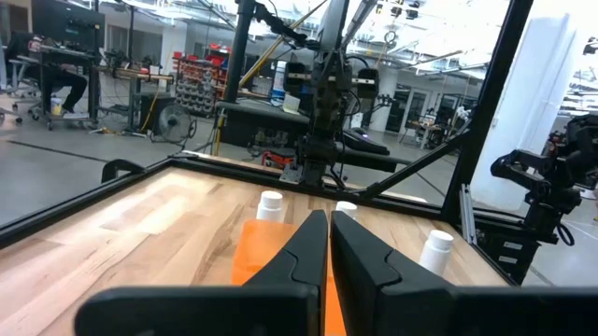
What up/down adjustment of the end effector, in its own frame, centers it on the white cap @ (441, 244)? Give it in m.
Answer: Move the gripper 0.216 m down.
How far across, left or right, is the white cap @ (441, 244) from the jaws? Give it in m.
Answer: 0.210 m to the right, more or less.
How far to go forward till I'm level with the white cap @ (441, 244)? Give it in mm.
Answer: Close to 312 mm.
